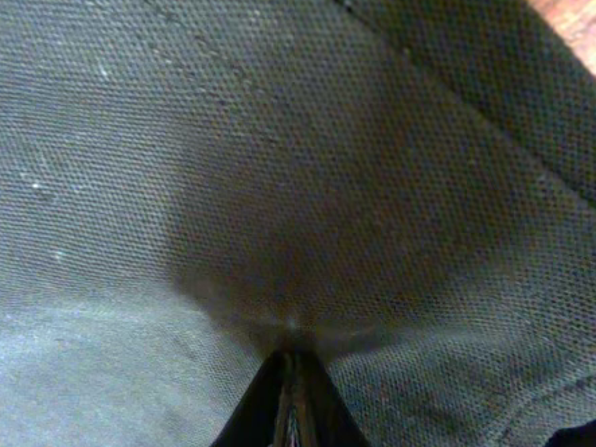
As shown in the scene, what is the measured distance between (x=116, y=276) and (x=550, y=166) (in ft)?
0.26

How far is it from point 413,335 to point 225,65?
5.7 cm

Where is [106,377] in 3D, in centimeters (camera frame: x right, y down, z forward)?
(-5.1, 4.1, 11.6)

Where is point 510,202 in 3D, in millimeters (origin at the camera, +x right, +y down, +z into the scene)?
(32, -3, 66)

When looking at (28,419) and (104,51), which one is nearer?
(104,51)

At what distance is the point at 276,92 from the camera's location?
0.213ft

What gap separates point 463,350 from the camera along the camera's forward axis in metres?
0.08

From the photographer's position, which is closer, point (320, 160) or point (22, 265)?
point (320, 160)

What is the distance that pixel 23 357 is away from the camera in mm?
118

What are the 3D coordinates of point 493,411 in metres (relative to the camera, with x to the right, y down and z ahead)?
(0.038, 0.036, 0.086)

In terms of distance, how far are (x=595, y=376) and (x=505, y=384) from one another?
0.01m

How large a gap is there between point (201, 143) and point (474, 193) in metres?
0.04

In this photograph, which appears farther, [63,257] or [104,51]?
[63,257]

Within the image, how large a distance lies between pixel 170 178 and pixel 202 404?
6.5 centimetres

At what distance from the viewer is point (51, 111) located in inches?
2.93

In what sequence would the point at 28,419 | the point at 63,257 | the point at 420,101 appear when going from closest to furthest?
1. the point at 420,101
2. the point at 63,257
3. the point at 28,419

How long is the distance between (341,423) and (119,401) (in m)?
0.08

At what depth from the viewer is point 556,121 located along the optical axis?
2.40 inches

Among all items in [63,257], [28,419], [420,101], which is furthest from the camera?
[28,419]

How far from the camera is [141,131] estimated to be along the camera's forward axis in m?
0.07

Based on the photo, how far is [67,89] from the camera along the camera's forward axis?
0.07 metres

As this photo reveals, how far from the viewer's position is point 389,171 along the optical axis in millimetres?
68

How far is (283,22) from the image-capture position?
6.0 cm
